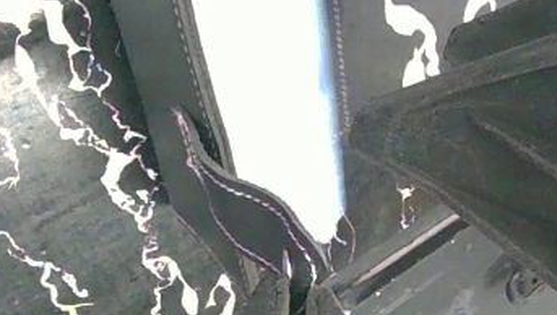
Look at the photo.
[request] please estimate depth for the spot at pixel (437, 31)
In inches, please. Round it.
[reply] 12 inches
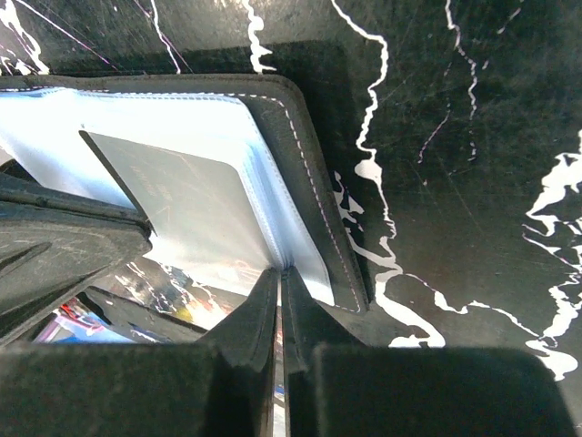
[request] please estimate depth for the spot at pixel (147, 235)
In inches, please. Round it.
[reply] 6 inches
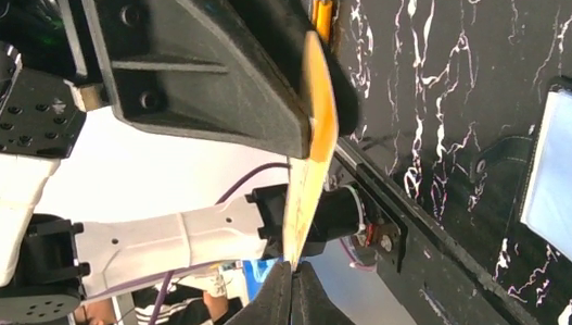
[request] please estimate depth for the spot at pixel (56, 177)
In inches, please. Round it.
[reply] 30 inches
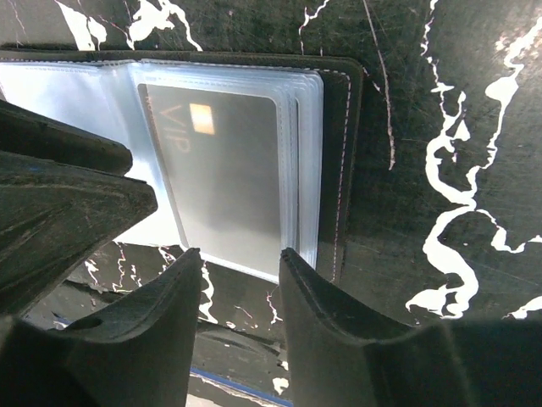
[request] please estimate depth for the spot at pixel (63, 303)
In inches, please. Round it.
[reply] 13 inches
